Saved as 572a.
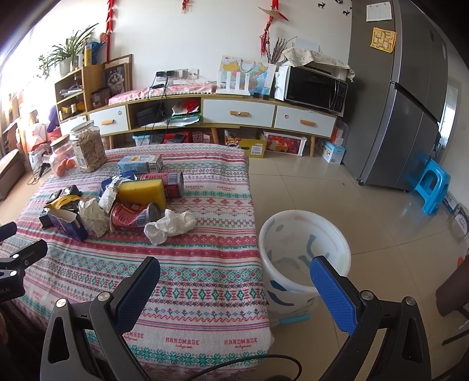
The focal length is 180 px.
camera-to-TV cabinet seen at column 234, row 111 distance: 1073 mm
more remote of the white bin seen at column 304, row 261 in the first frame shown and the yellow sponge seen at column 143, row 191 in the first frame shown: The white bin
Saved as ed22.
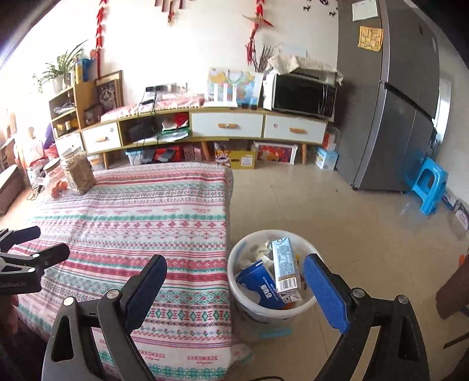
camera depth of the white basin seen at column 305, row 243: 357 mm
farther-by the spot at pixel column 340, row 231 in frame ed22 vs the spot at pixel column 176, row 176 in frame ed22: 292 mm
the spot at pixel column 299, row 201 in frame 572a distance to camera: 911 mm
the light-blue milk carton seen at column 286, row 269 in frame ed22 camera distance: 286 mm
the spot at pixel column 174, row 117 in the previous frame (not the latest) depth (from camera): 1078 mm
